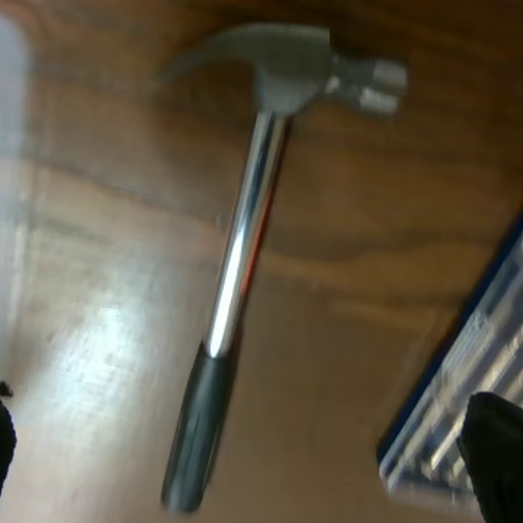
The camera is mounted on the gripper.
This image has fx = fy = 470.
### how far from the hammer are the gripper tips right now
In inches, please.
roughly 3.5 inches

